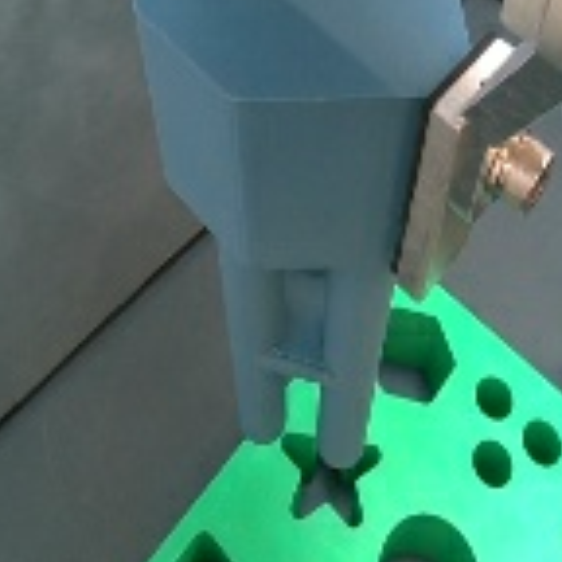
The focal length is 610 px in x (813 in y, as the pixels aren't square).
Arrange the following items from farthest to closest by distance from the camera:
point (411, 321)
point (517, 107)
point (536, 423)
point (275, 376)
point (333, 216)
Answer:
point (411, 321), point (536, 423), point (275, 376), point (333, 216), point (517, 107)

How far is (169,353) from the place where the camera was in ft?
1.429

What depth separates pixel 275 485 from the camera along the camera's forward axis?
0.337m

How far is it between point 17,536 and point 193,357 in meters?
0.140

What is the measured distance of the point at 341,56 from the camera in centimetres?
12.2

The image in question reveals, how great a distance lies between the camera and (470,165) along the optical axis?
0.385ft

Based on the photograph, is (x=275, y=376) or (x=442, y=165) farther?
(x=275, y=376)

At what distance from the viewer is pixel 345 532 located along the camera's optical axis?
0.325 m

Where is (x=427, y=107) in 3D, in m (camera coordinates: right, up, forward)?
(0.028, 0.025, 0.118)

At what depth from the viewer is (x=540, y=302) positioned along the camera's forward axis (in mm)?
448

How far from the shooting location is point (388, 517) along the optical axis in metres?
0.328

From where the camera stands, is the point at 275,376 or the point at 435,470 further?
the point at 435,470

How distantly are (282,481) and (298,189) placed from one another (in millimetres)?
227

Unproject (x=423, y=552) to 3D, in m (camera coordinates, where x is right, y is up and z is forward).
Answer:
(0.084, -0.119, 0.358)

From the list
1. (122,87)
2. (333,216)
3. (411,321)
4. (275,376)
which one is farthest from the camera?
(122,87)

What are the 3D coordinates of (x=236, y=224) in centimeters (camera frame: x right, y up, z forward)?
(-1.0, 1.0, 14.4)

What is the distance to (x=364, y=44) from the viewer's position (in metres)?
0.124

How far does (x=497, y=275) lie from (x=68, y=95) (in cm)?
32.7

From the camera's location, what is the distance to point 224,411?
1.357 feet

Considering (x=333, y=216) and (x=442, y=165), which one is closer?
(x=442, y=165)

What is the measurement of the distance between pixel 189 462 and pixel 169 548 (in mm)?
77

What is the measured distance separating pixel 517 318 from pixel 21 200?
0.353 metres

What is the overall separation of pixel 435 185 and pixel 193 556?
26.0 cm
